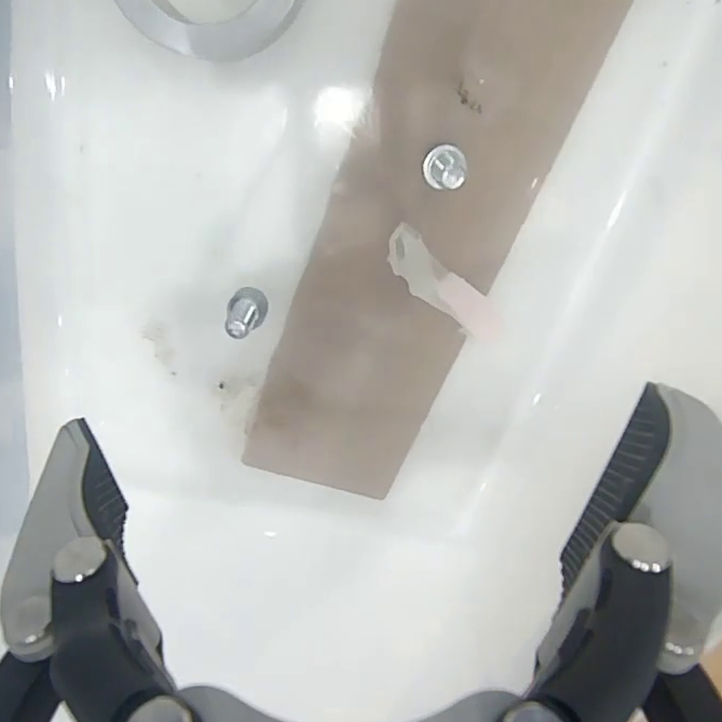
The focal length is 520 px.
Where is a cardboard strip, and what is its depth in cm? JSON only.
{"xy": [499, 60], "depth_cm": 13.7}
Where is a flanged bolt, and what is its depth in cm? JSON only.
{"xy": [443, 167], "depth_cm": 15.0}
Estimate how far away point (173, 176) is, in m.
0.151
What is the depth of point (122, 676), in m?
0.067
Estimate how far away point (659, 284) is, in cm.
17.3
